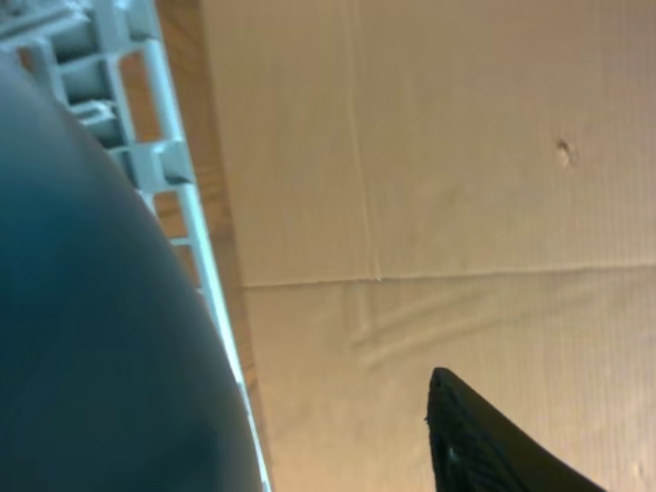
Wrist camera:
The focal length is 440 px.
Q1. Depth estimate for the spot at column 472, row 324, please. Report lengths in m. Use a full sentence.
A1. The z-distance from the camera to the spot at column 472, row 324 is 0.471 meters.

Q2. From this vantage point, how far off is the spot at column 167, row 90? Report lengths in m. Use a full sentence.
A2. The camera depth at the spot at column 167, row 90 is 0.302 meters.

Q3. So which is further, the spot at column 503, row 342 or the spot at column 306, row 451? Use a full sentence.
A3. Comparing how far the spot at column 503, row 342 and the spot at column 306, row 451 are from the camera, the farther is the spot at column 306, row 451.

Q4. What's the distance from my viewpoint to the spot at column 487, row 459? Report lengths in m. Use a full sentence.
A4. In this image, the depth of the spot at column 487, row 459 is roughly 0.062 meters.

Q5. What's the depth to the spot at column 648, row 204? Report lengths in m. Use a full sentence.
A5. Relative to the camera, the spot at column 648, row 204 sits at a depth of 0.402 meters.

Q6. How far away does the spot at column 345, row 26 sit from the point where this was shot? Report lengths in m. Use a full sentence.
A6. Relative to the camera, the spot at column 345, row 26 sits at a depth of 0.453 meters.

